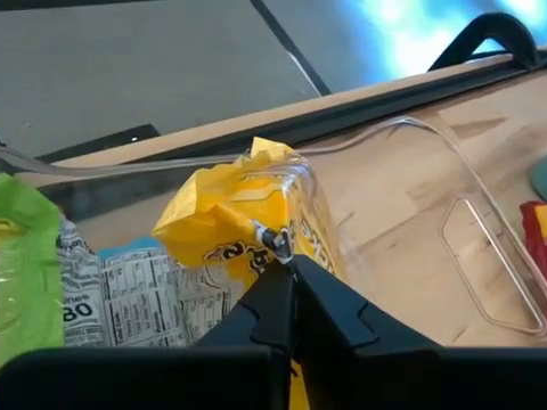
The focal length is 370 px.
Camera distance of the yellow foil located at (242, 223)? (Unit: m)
Approximately 0.106 m.

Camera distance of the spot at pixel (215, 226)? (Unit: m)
Approximately 0.109 m.

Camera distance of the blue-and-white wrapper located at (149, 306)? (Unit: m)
Approximately 0.166 m.

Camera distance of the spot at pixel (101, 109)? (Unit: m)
Approximately 1.315 m.

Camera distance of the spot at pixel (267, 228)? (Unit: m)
Approximately 0.105 m.

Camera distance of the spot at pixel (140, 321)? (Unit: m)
Approximately 0.164 m.

